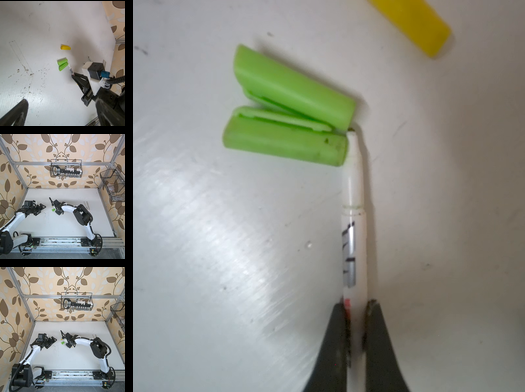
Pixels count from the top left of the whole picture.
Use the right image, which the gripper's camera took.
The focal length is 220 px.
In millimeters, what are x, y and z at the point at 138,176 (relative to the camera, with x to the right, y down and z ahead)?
(-68, -7, 88)

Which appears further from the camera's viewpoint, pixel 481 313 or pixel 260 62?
pixel 481 313

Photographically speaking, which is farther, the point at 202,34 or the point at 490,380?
the point at 490,380

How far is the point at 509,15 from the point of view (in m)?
0.080

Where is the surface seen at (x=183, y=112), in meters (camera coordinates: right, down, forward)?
(-0.051, -0.028, 0.085)

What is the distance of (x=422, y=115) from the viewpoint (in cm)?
8.6

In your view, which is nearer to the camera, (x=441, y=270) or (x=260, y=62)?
(x=260, y=62)

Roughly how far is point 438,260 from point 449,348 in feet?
0.145

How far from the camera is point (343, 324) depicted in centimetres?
8.0

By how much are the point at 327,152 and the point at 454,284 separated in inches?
3.23

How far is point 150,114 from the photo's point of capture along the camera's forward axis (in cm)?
8.5

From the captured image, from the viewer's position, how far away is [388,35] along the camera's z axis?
0.081m

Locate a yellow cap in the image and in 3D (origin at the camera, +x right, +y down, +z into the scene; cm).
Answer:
(414, 24), at (3.1, -5.7, 7.4)

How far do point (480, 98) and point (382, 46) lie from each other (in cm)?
4.6

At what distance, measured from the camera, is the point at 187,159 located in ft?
0.287

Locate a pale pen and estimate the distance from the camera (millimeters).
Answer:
(354, 237), 87 millimeters

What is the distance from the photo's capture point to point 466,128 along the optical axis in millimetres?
87

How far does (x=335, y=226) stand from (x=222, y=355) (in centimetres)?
7.0

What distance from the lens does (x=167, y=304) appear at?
0.096 metres
